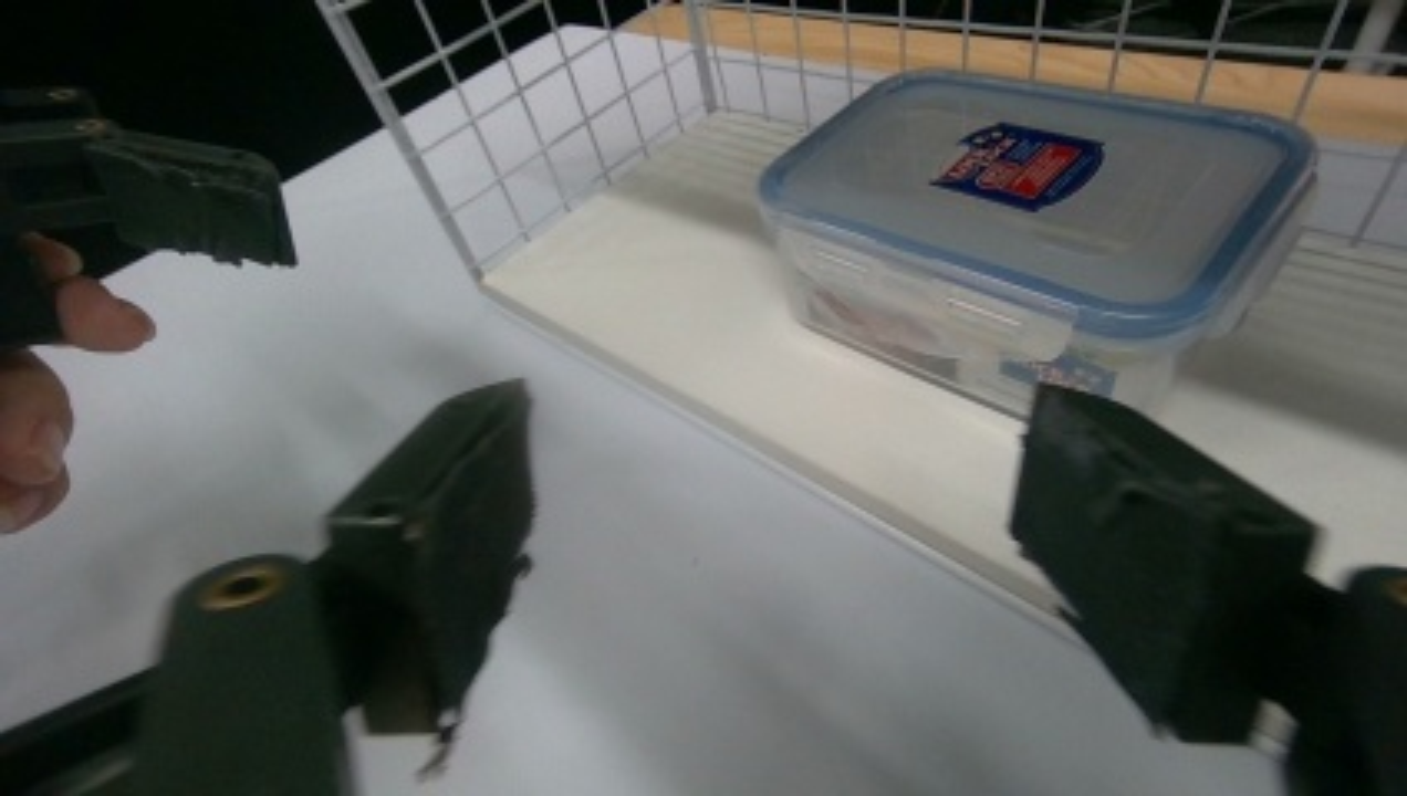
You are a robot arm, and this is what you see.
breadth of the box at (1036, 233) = 12.2 cm
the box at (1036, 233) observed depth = 17.1 cm
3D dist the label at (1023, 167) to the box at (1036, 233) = 3.0 cm
